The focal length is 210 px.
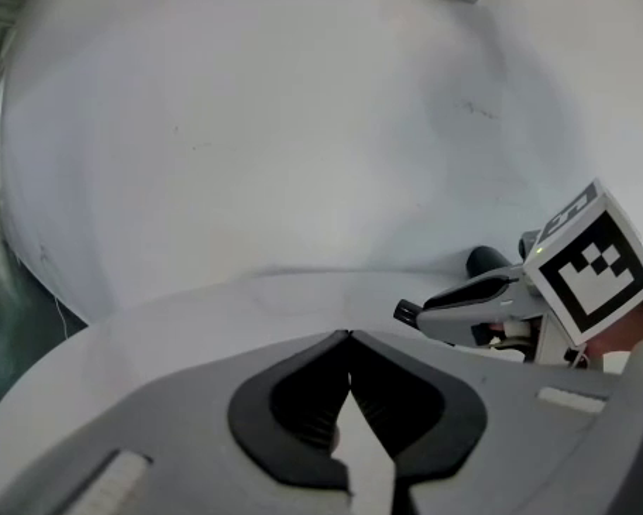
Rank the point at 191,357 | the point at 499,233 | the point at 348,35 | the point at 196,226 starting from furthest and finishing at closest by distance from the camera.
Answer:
the point at 196,226, the point at 499,233, the point at 348,35, the point at 191,357

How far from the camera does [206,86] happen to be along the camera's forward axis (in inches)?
12.45

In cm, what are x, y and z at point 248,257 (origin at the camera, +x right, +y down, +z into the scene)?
(-15.4, 0.2, 44.5)

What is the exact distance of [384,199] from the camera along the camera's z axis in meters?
0.354

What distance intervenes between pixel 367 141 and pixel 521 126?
12.10 inches

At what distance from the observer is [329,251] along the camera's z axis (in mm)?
410

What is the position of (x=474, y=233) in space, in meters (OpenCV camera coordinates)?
(0.296, -0.040, 0.348)

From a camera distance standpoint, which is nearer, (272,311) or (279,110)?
(272,311)

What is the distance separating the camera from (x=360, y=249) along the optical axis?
1.304 ft

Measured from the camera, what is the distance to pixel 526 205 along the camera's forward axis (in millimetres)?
305

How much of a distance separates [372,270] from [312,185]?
0.200 meters

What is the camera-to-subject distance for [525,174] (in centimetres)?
28.2

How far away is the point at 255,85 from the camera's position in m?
0.306

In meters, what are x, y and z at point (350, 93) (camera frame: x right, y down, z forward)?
(0.043, -0.272, 0.290)

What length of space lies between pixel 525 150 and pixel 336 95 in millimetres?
376

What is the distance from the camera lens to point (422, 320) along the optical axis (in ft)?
0.616

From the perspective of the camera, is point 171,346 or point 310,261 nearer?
point 171,346

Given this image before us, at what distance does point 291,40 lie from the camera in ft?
0.859

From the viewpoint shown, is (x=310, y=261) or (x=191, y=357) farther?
(x=310, y=261)

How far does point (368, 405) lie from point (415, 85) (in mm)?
419

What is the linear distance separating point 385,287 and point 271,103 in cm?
37.3

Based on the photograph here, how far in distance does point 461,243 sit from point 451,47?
37.1 cm

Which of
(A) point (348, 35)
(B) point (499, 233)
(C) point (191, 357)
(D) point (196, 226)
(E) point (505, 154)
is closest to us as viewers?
(C) point (191, 357)
